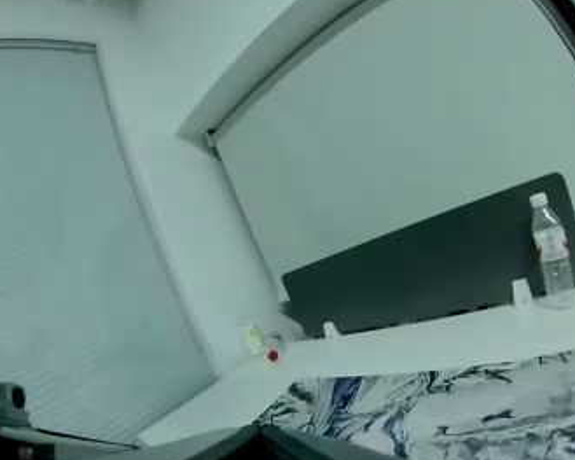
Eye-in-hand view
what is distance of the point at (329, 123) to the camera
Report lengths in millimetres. 904 mm, roughly.
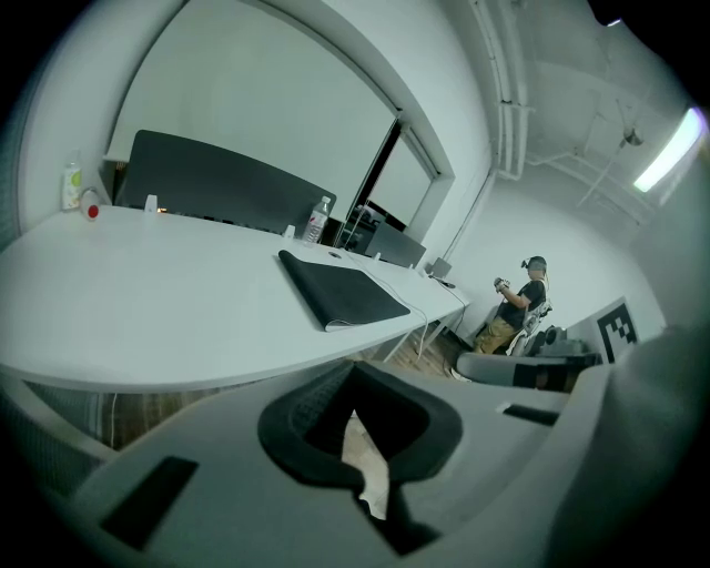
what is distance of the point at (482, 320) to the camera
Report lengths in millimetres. 2341 mm, roughly.
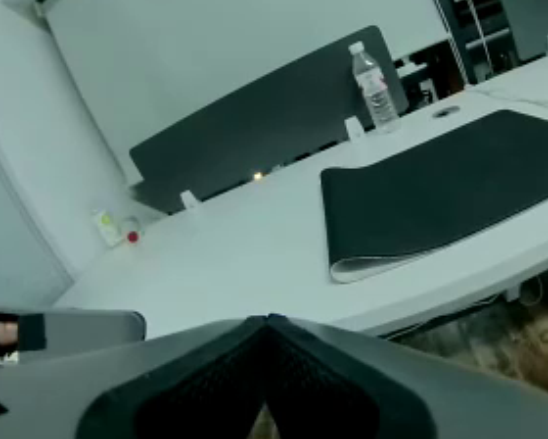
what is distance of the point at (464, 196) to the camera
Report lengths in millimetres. 334 mm, roughly.
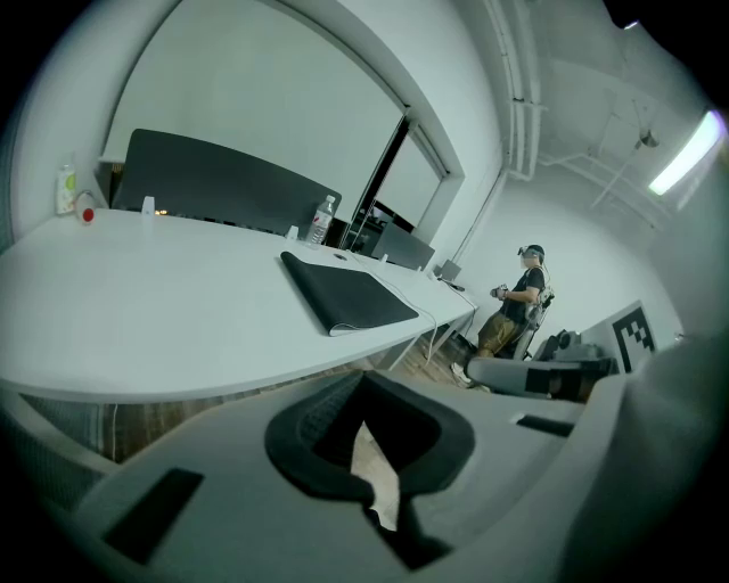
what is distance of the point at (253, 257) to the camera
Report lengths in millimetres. 406 mm, roughly.
